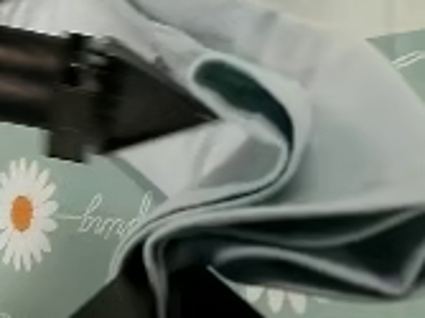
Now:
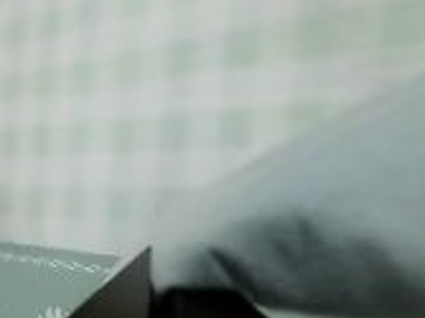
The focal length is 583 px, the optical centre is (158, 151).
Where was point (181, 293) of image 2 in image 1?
on the gripper
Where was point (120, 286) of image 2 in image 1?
on the gripper
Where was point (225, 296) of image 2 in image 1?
on the gripper
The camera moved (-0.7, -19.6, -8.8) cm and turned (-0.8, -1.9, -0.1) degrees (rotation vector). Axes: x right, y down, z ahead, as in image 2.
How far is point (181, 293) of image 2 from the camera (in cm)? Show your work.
Match in image 1: it moves with the camera, so can't triangulate
Estimated depth ≈ 16.5 cm
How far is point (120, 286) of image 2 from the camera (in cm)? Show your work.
Match in image 1: it moves with the camera, so can't triangulate
Estimated depth ≈ 15.8 cm
